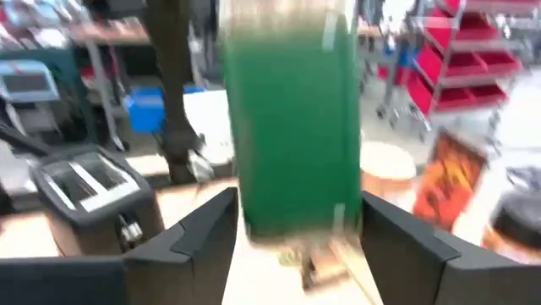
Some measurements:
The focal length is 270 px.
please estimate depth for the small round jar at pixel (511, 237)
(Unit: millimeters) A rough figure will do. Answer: Approximately 213 millimeters
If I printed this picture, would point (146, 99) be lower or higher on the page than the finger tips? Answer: Higher
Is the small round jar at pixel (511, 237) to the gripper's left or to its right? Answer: Right
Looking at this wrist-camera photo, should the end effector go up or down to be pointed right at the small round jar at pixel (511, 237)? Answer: Down
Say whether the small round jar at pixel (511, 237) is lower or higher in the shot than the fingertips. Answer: Lower
